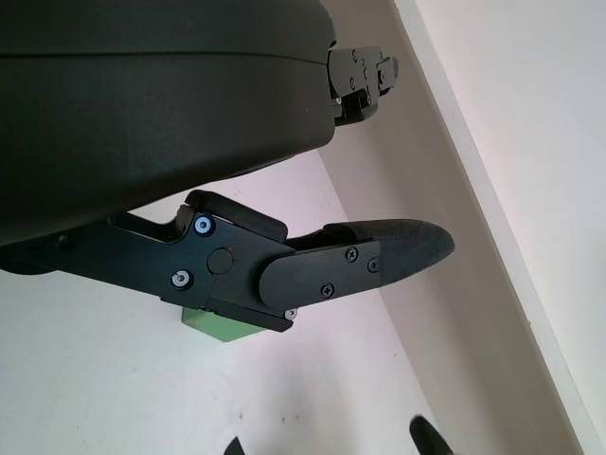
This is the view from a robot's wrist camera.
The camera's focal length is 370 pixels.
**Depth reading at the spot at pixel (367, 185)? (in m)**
It's about 0.627 metres away.

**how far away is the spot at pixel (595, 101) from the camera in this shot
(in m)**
Depth: 0.527 metres.

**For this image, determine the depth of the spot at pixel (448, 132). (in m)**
Somewhere near 0.560 metres.

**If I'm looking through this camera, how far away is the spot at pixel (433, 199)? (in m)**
It's 0.592 metres away.

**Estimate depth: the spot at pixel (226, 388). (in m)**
Maybe 0.256 metres.

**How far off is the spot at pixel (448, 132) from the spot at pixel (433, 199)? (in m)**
It's about 0.105 metres.

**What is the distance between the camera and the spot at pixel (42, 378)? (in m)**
0.166 metres or so.

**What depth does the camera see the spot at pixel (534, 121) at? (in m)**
That's 0.548 metres.

